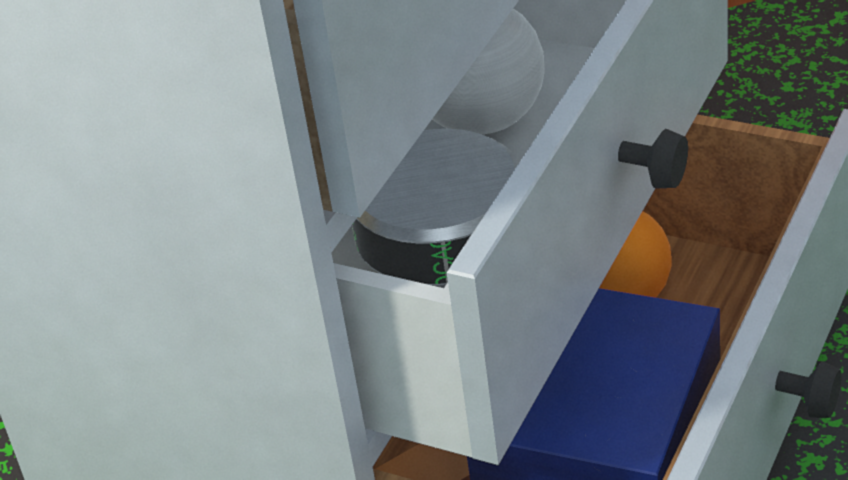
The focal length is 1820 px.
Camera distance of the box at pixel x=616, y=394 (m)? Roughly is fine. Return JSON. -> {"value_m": 0.84}
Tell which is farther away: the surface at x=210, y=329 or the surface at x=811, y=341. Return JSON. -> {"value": "surface at x=811, y=341"}
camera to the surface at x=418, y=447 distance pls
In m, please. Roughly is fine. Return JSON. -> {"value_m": 0.92}
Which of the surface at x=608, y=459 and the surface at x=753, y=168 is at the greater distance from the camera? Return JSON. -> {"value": "surface at x=753, y=168"}
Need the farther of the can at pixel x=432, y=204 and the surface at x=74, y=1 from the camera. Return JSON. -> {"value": "can at pixel x=432, y=204"}
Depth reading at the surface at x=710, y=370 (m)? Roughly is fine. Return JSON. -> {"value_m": 0.88}
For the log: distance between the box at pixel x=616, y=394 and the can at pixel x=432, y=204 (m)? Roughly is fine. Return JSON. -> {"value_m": 0.12}
